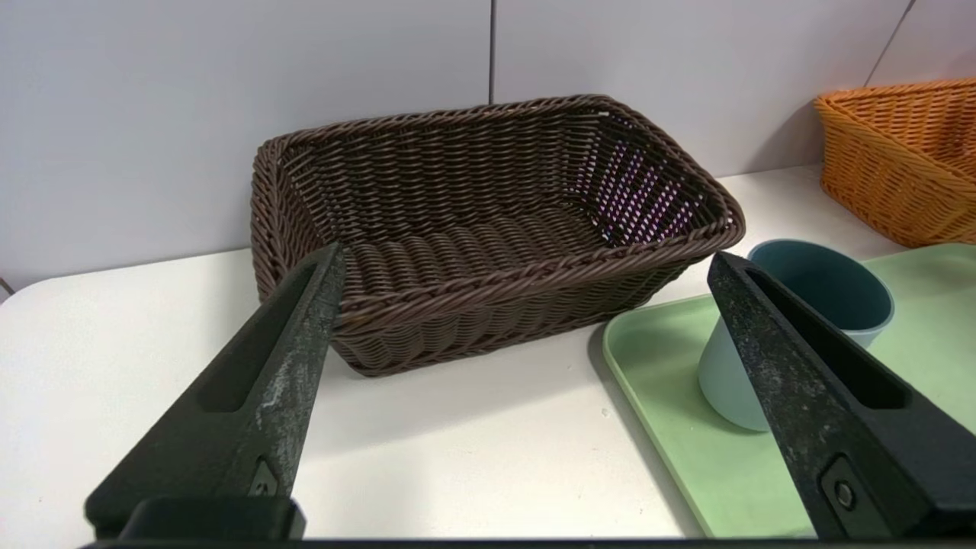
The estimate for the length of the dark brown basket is 29.5 cm.
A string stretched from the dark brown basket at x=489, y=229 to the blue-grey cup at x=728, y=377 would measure 22.7 cm.
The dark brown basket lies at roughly 43.5 cm from the camera.
